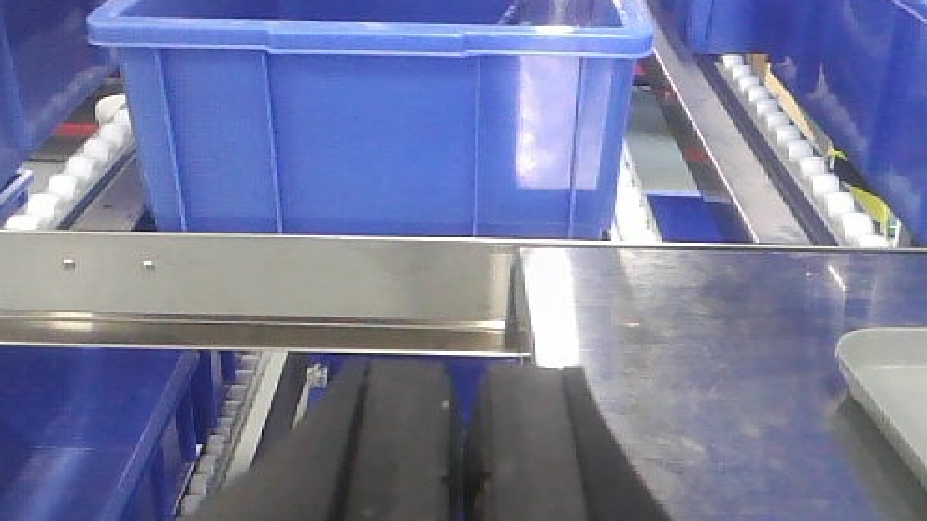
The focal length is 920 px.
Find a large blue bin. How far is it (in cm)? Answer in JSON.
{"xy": [350, 64], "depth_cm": 58.0}
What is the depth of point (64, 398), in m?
1.23
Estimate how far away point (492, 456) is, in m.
0.10
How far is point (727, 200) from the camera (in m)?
0.71
